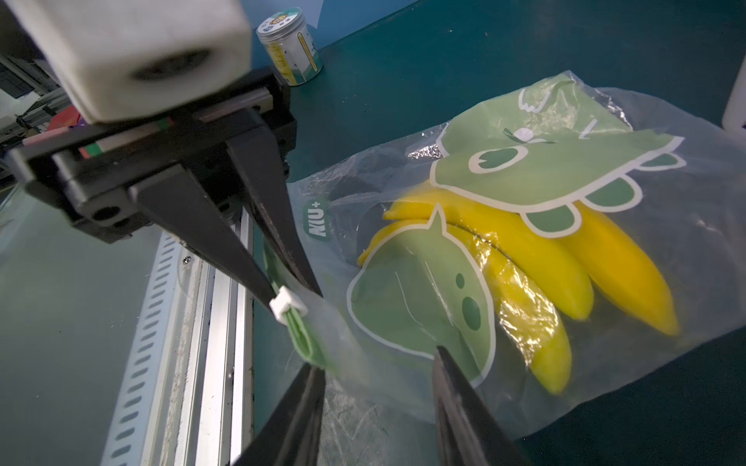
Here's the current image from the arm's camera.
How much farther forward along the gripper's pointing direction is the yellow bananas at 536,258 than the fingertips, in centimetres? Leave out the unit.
5.2
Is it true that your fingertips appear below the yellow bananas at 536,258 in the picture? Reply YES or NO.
YES
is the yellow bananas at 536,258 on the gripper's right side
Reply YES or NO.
YES
